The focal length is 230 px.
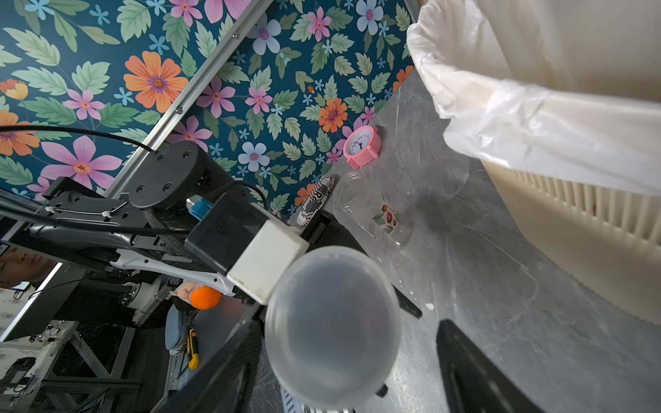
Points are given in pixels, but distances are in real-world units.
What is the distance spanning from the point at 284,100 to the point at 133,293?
1.04 meters

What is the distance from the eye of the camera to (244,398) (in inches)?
3.51

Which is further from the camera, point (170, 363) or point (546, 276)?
point (170, 363)

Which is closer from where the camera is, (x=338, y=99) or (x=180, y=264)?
(x=180, y=264)

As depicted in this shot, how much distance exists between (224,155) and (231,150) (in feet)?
0.07

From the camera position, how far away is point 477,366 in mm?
69

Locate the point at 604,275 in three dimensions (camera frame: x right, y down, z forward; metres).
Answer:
(0.235, 0.063, 0.206)

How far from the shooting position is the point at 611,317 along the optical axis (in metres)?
0.25

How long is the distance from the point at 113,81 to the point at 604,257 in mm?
801

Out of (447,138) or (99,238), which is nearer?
(447,138)

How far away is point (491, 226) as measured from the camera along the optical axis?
1.209 feet

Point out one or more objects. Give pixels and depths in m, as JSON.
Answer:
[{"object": "empty jar", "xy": [371, 210], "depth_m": 0.372}]

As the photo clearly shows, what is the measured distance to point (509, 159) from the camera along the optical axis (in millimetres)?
115

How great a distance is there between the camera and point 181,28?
49.5 cm

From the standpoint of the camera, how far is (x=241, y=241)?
0.11 m

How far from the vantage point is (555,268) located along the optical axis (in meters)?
0.29

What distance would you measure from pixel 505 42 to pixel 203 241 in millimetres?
278

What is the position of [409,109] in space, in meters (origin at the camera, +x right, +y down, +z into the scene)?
(0.190, -0.240, 0.648)
